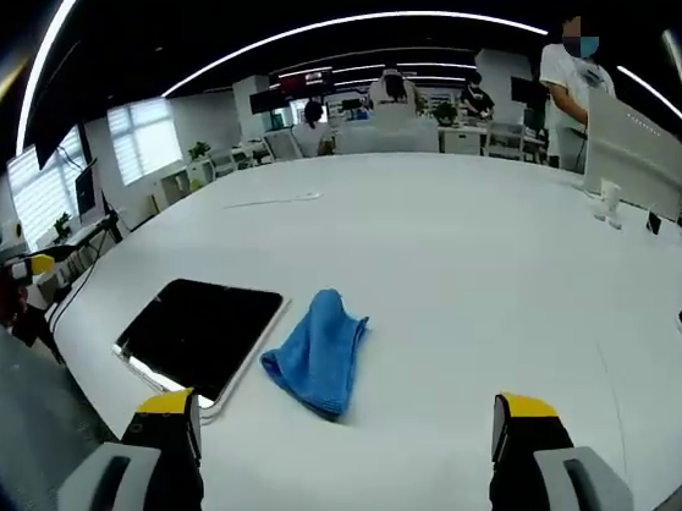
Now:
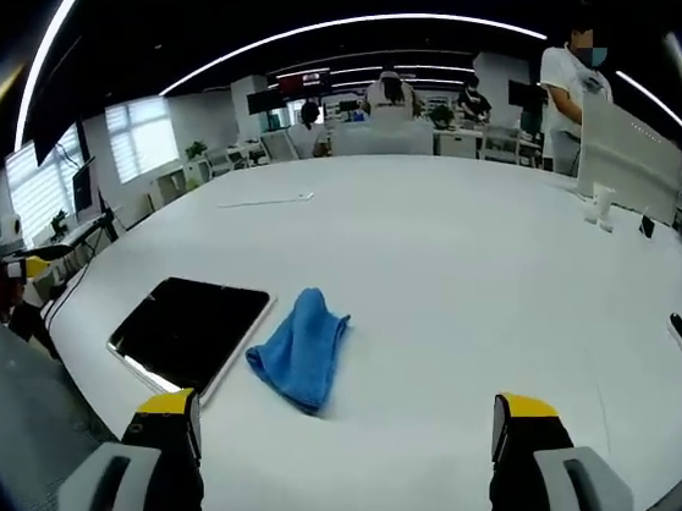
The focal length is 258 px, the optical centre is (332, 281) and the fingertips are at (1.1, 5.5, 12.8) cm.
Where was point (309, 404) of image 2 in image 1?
[330, 410]
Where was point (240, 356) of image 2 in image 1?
[254, 361]
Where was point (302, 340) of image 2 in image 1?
[320, 344]
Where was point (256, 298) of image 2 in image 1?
[268, 300]
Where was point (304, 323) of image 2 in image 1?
[322, 326]
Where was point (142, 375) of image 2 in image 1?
[148, 379]
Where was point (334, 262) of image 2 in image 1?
[346, 261]
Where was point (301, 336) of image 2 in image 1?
[318, 340]
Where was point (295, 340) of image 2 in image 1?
[312, 344]
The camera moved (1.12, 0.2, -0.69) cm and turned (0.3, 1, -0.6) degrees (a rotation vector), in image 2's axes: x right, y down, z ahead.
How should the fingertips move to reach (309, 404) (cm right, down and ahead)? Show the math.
Same point in image 1: (330, 410)
Lens distortion: too large to triangulate
Depth by eye: about 17.1 cm
Right of the camera: about -1.7 cm
Down from the camera: about 8.9 cm
Offset = (right, down, depth) - fingertips = (-1.7, 8.9, 17.1) - (1.1, 5.5, 12.8) = (-2.8, 3.4, 4.3) cm
Is that point where the fingertips would close? no
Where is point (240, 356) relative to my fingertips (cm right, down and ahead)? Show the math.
Same point in image 1: (254, 361)
Lens distortion: small
With the camera's turn undone = (254, 361) rotated by (-0.3, -1, 0.6) degrees = (248, 362)
Disparity in x = 248 - 240 = 8 px, too small to triangulate
Depth by eye: about 22.8 cm
Right of the camera: about -8.9 cm
Down from the camera: about 7.2 cm
Offset = (right, down, depth) - fingertips = (-8.9, 7.2, 22.8) - (1.1, 5.5, 12.8) = (-10.0, 1.7, 10.0) cm
Is that point where the fingertips would close? no
